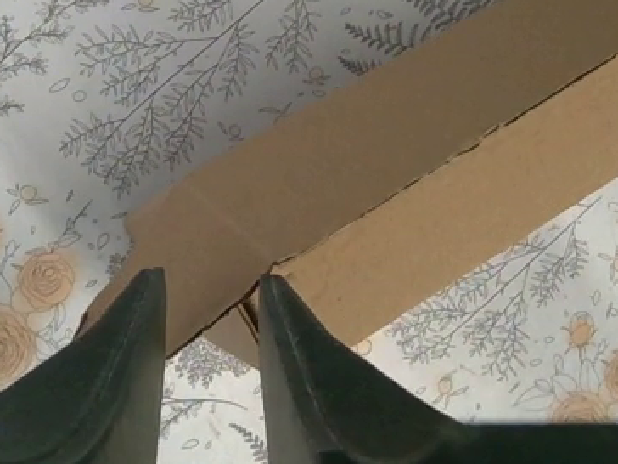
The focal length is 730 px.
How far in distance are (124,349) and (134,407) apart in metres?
0.011

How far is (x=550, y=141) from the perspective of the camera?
0.742 ft

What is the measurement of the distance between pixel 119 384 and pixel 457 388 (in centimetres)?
35.1

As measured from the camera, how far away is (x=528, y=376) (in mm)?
433

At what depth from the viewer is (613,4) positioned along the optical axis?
21.5cm

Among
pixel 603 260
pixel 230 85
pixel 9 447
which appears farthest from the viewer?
pixel 603 260

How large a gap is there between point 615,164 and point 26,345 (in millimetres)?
269

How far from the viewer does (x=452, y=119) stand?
193 mm

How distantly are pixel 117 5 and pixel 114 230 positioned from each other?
0.117 metres

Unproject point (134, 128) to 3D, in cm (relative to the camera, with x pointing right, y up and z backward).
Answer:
(-9.0, 5.3, -36.8)

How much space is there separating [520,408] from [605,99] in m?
0.244

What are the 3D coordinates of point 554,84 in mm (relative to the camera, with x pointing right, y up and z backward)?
(64, 39, -200)

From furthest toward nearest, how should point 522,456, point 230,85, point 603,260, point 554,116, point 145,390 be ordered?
point 603,260 → point 230,85 → point 554,116 → point 145,390 → point 522,456

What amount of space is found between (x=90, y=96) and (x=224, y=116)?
0.071 meters

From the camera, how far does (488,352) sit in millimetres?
425

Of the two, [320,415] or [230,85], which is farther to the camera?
[230,85]

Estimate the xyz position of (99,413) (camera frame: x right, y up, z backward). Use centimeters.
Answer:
(-2.3, -2.0, -7.9)

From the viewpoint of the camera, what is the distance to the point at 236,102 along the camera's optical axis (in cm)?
38.5

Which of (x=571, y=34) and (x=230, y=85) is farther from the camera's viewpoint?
(x=230, y=85)

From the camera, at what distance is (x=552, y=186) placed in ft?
0.749

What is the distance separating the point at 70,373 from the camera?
0.293 feet

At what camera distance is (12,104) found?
349mm

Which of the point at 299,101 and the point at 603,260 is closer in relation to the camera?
the point at 299,101
